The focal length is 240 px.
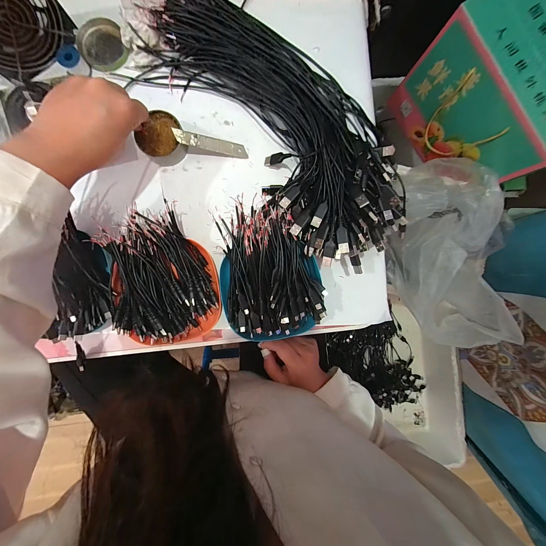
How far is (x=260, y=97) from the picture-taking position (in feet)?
1.115

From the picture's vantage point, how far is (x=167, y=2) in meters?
0.326

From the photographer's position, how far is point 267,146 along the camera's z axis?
0.357 meters

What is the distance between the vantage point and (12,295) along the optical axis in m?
0.203

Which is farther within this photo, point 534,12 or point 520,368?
point 520,368

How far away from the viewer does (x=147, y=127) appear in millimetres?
328

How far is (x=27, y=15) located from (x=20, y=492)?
20.50 inches

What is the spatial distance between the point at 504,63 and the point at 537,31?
0.244ft

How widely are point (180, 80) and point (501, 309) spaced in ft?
1.916

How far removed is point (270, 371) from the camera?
14.54 inches

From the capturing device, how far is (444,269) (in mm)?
396

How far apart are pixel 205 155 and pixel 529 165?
23.56 inches

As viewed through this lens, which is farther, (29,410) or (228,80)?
(228,80)

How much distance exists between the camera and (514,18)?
41.0cm

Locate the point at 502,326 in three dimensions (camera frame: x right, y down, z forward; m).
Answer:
(0.358, 0.083, 0.371)

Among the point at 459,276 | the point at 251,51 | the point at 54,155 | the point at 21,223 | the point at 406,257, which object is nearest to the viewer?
the point at 21,223

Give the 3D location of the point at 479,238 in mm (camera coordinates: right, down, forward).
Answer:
(316, -53, 365)

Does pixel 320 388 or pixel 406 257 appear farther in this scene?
pixel 406 257

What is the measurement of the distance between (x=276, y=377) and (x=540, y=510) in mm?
697

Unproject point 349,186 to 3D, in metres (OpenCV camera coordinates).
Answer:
(0.100, -0.113, 0.311)

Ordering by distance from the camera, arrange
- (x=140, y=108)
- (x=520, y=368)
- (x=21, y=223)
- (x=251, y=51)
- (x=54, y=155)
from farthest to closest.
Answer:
(x=520, y=368) > (x=251, y=51) > (x=140, y=108) > (x=54, y=155) > (x=21, y=223)

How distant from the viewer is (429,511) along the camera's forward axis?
20.0 cm

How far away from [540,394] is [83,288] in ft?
2.857
